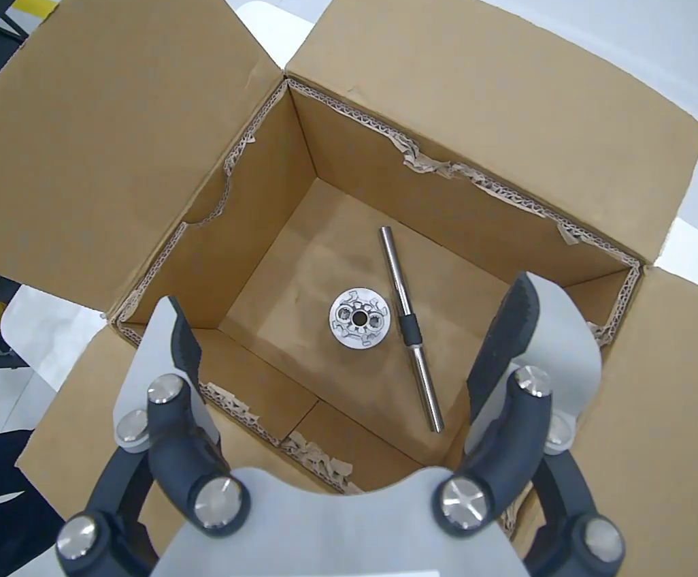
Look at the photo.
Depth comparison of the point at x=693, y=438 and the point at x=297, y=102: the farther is the point at x=297, y=102.
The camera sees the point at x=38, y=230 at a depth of 19 cm.
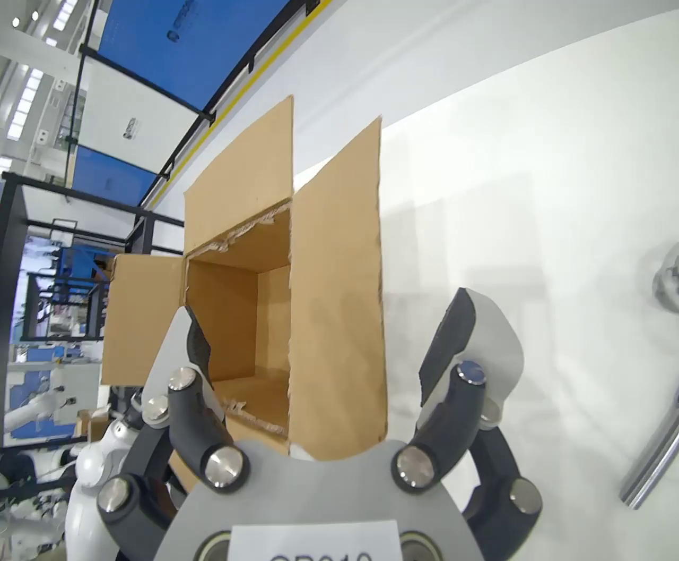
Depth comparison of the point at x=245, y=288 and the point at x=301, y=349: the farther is the point at x=245, y=288.
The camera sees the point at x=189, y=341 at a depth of 10 cm.
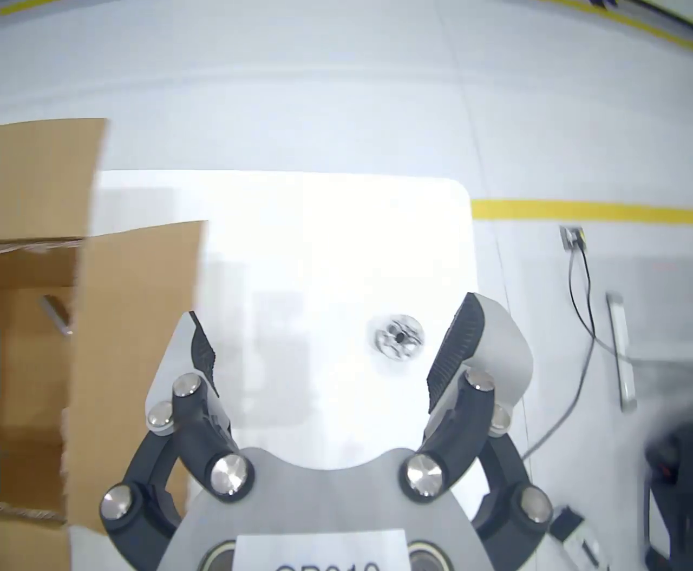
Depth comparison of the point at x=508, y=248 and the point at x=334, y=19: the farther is the point at x=334, y=19.
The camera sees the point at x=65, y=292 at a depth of 34 cm.
